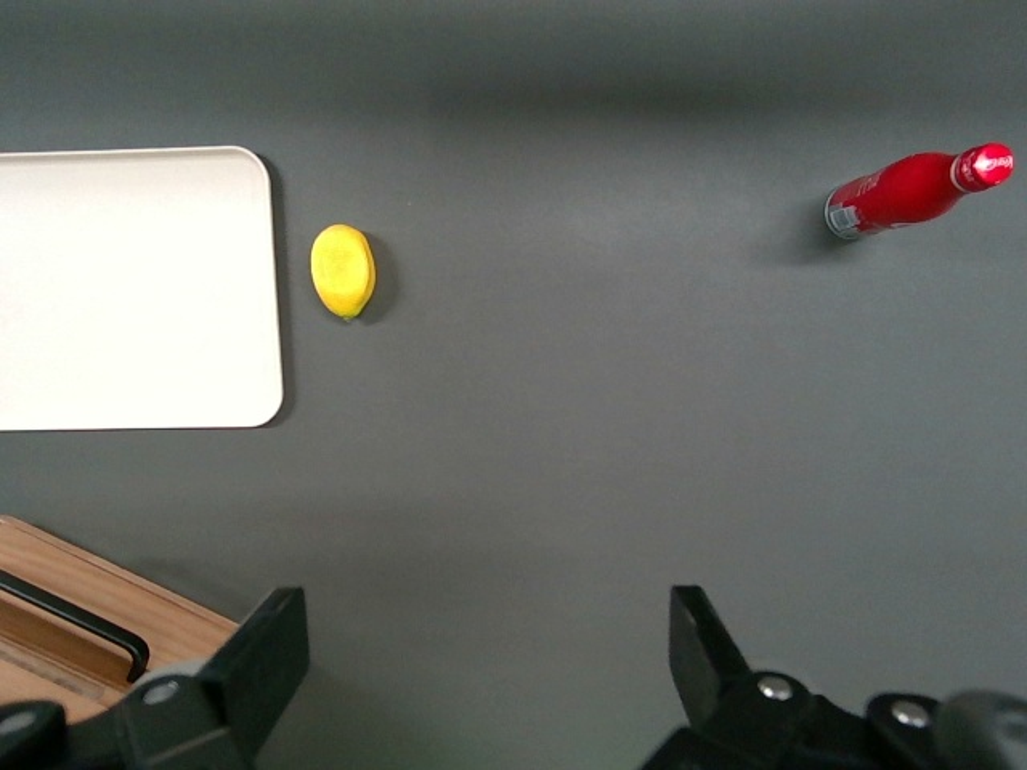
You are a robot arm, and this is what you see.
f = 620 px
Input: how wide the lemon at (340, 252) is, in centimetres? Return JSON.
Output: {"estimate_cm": 5.6}
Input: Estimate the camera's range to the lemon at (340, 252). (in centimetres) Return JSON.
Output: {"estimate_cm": 55.6}
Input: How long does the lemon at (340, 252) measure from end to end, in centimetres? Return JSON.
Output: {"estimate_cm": 8.4}
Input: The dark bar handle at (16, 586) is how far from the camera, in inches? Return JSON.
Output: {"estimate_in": 19.9}
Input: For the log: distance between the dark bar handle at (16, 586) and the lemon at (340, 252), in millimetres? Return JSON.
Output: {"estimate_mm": 385}
